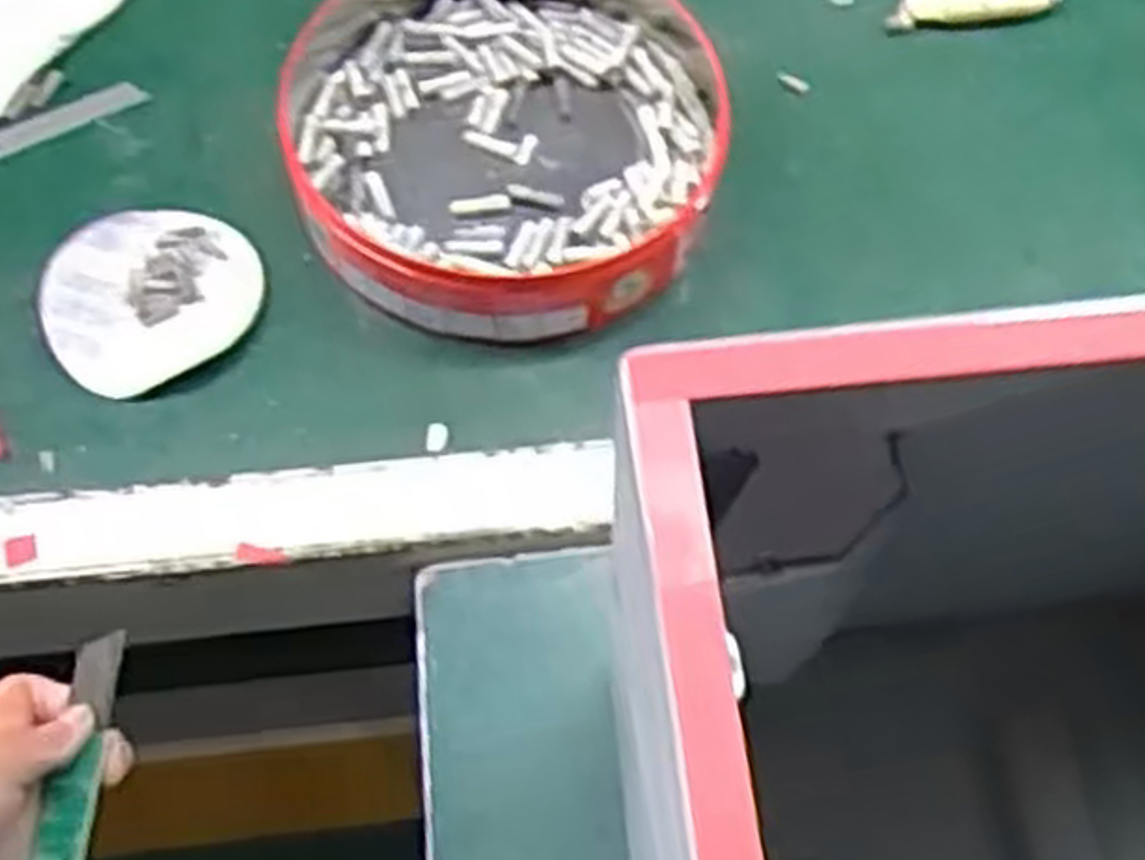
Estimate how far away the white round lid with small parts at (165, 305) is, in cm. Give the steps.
Edge pixels: (37, 305), (264, 305)
Physical size ≈ 12.7 cm
Apparent size = 264 − 37 = 227 px
Focal length ≈ 1360 px
Depth = focal length × physical size / apparent size = 1360 × 12.7 / 227 = 76.1 cm
